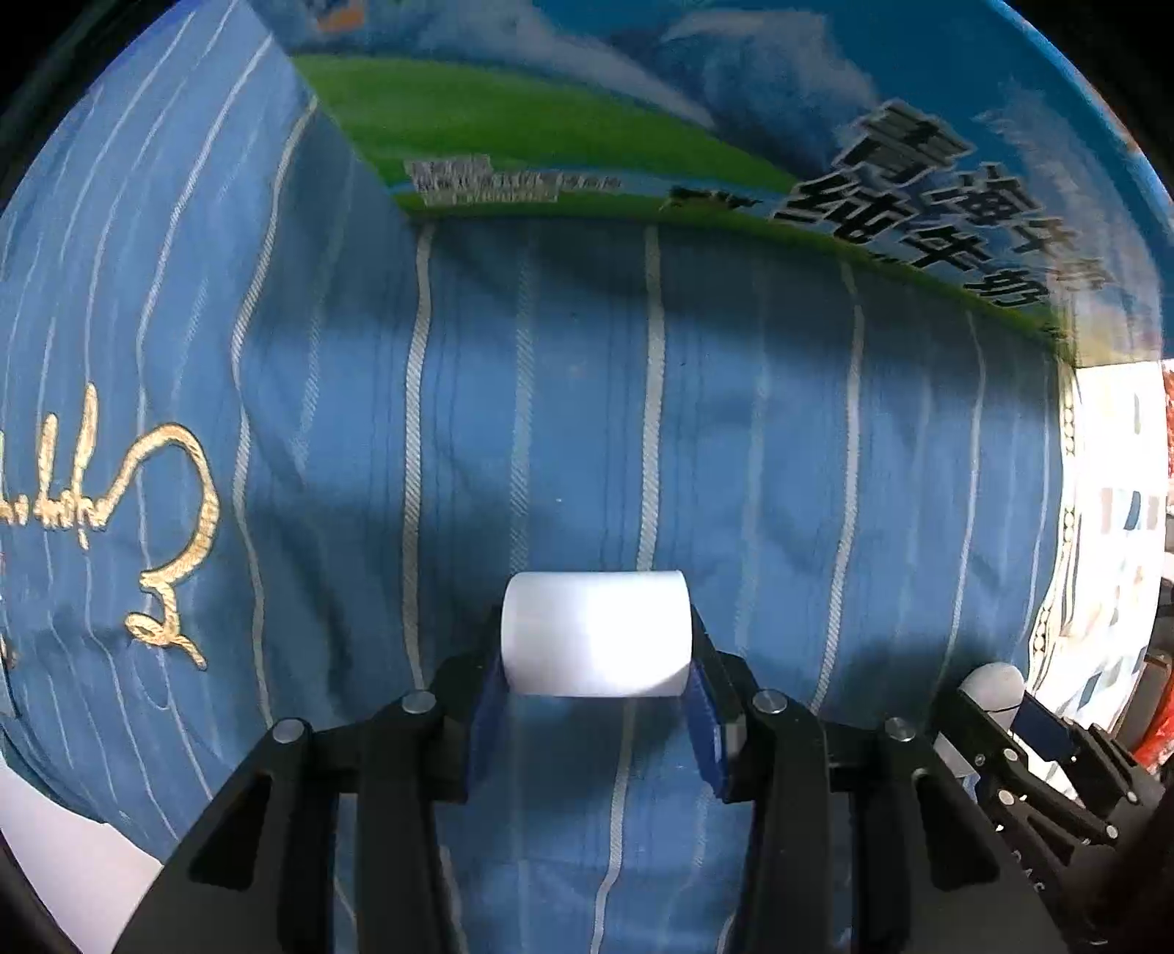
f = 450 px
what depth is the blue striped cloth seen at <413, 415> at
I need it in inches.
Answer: 4.4 inches.
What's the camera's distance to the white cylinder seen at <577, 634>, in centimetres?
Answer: 9.7 centimetres.
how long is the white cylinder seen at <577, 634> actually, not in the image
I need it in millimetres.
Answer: 42 millimetres.
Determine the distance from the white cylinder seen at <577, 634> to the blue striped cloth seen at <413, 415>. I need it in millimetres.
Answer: 69 millimetres.
